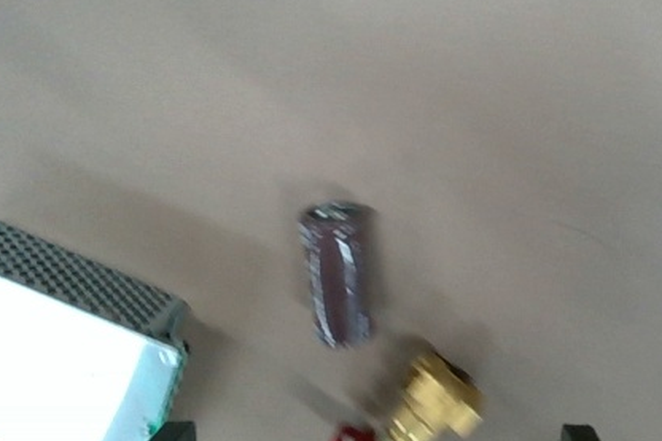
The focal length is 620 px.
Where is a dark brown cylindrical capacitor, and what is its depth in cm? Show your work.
Location: (333, 226)
Opposite edges: (334, 202), (336, 346)
Size in the image = √((336 - 334)² + (346 - 202)²) = 144 px
Real size ≈ 6.6 cm
Depth = focal length · real size / size in the image = 620 · 6.6 / 144 = 28.4 cm
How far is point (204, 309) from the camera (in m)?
0.315
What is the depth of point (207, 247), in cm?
30.3
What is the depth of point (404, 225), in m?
0.290
